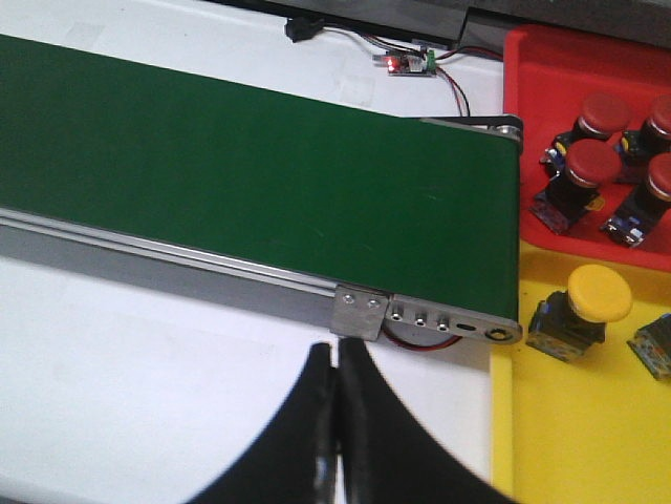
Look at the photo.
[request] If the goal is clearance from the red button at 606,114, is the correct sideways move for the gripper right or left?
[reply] left
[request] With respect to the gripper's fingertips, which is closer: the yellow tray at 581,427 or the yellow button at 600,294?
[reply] the yellow button
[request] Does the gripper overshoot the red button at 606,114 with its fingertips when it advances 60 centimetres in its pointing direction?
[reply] yes
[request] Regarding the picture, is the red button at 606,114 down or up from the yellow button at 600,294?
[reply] up
